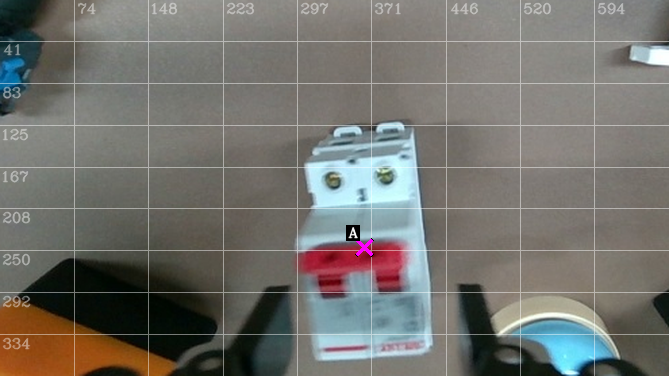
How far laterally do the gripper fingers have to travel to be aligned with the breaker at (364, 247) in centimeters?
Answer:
0.2 left
